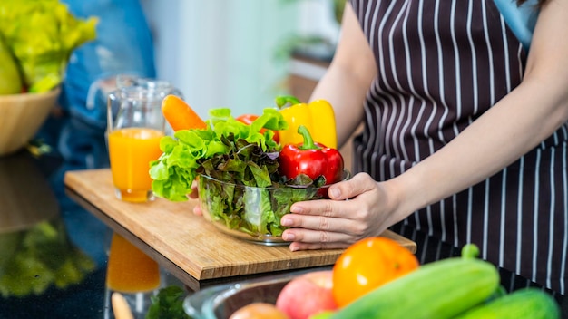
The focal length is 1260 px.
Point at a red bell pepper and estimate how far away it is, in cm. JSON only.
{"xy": [310, 159], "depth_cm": 162.2}
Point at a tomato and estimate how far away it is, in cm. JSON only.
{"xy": [369, 267], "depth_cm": 125.6}
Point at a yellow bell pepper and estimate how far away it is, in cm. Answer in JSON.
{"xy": [308, 119], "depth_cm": 178.4}
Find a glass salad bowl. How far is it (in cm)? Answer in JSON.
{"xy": [252, 207], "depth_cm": 161.4}
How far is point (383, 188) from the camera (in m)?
1.673
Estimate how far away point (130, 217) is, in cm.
177.8
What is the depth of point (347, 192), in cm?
161.9
